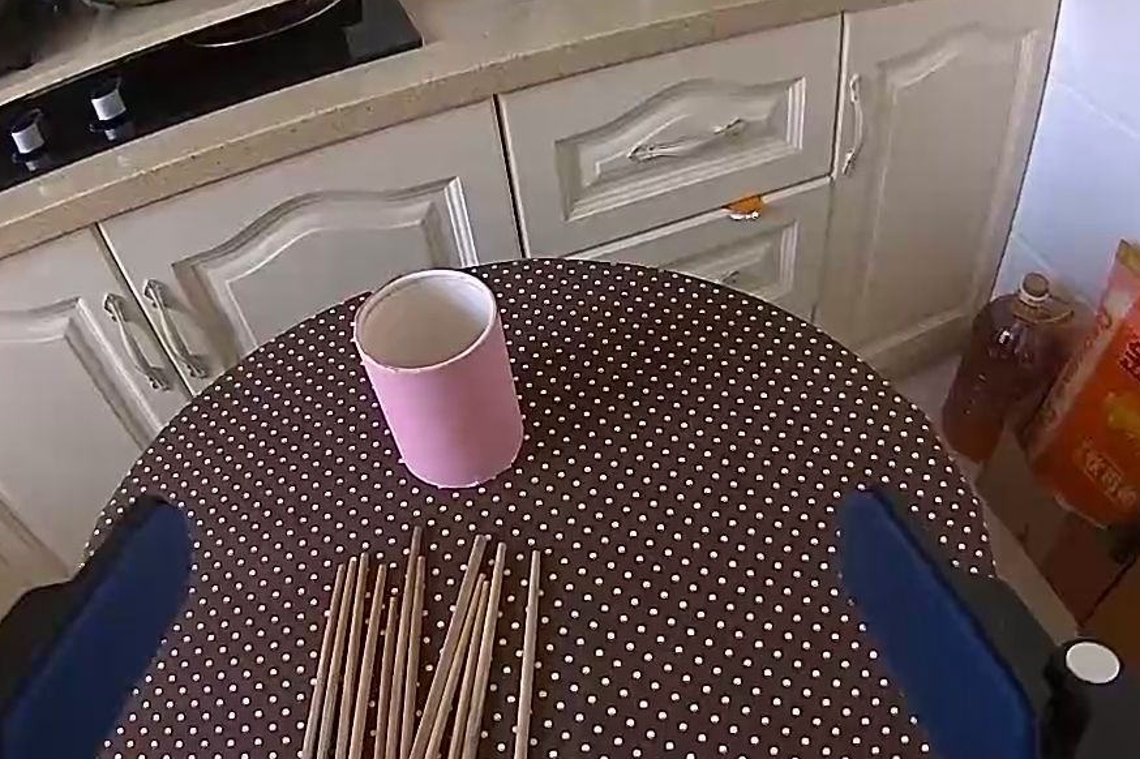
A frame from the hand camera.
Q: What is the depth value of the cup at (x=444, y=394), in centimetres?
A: ~44 centimetres
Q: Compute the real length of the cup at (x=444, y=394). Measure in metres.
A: ~0.14 metres
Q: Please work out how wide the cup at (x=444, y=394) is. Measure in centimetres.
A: ~8 centimetres
